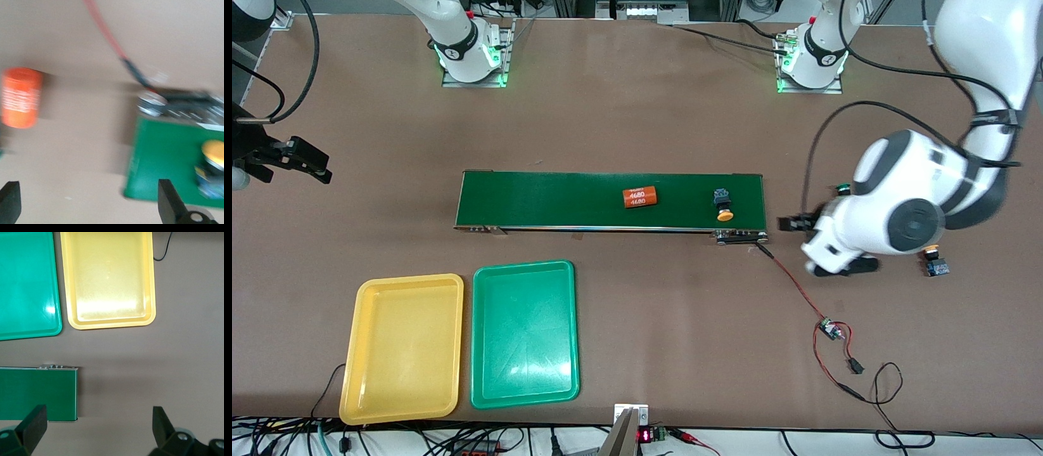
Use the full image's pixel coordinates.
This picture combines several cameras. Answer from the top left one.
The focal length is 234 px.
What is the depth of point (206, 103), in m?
0.31
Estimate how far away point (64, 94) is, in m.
0.37
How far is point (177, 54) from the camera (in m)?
0.33
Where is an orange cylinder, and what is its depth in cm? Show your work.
Location: (21, 97)
Opposite edges: (22, 67), (22, 128)
Apparent size = 128 − 67 = 61 px
Actual size ≈ 9.0 cm
Depth = focal length × actual size / apparent size = 234 × 9.0 / 61 = 34.5 cm
